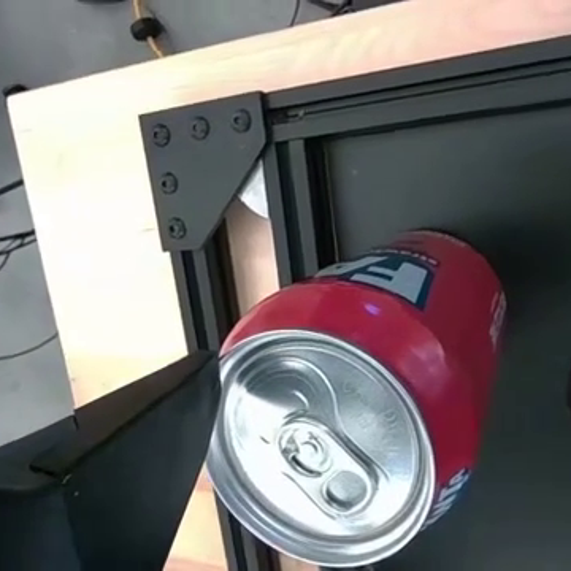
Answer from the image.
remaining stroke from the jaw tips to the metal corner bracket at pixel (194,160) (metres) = 0.122
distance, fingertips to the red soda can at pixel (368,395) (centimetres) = 1.3
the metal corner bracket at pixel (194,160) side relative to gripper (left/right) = left
